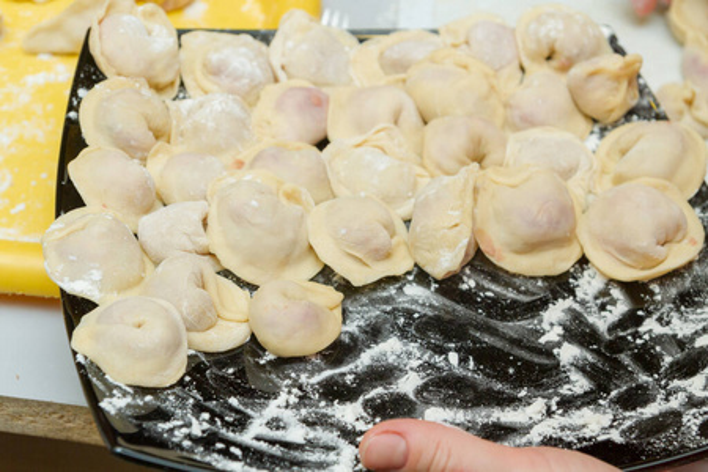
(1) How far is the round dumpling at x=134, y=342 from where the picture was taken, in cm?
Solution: 39.0 cm
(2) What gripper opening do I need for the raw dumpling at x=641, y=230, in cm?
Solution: 5.0 cm
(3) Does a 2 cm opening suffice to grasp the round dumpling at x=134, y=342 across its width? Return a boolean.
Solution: false
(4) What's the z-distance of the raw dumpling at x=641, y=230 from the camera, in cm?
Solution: 45.2 cm
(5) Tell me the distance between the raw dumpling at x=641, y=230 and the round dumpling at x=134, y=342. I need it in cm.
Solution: 20.5 cm
